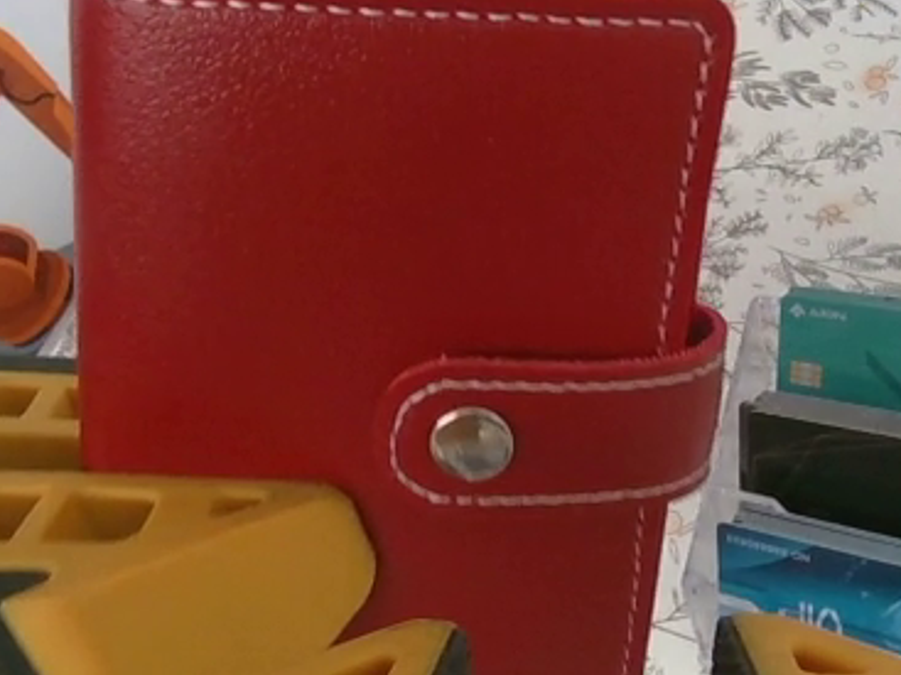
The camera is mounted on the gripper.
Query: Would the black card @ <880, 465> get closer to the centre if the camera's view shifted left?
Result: no
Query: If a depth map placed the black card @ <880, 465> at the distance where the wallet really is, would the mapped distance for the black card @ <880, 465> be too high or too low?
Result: too low
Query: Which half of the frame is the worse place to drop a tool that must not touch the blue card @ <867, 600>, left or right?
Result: right
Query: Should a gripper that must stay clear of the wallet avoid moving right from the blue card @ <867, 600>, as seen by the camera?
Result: no
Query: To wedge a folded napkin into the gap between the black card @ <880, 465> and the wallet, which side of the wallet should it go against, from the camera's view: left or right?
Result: right
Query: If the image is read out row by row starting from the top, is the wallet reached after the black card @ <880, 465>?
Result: no
